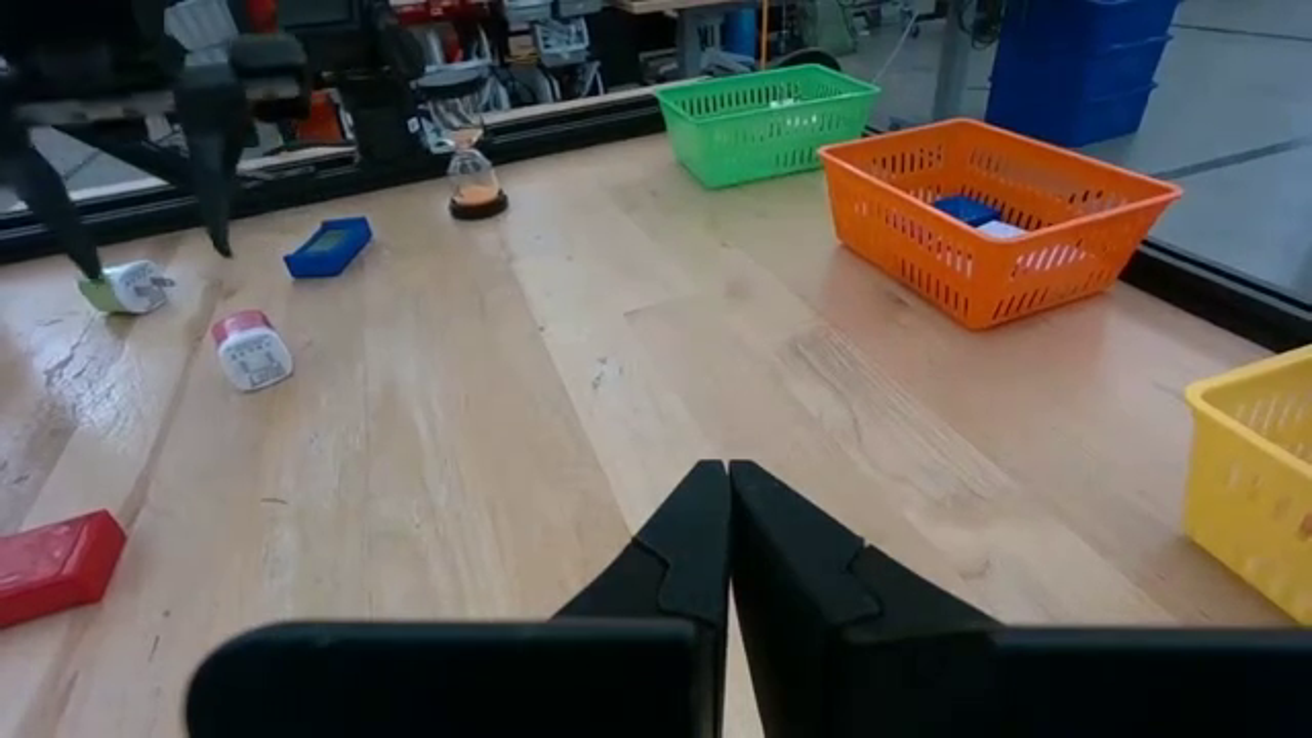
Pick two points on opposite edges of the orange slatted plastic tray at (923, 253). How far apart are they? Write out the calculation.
Physical size ≈ 15.9 cm
Opposite edges: (827, 177), (1120, 271)
Size in the image = √((1120 − 827)² + (271 − 177)²) = 308 px
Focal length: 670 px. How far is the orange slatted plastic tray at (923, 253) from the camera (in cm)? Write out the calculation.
Distance = focal length × physical size ÷ size in the image = 670 × 15.9 ÷ 308 = 34.6 cm
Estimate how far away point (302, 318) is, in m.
0.405
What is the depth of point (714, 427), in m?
0.291
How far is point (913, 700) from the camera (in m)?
0.044
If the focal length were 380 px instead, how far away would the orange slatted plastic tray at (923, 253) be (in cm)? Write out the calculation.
Distance = focal length × physical size ÷ size in the image = 380 × 15.9 ÷ 308 = 19.6 cm
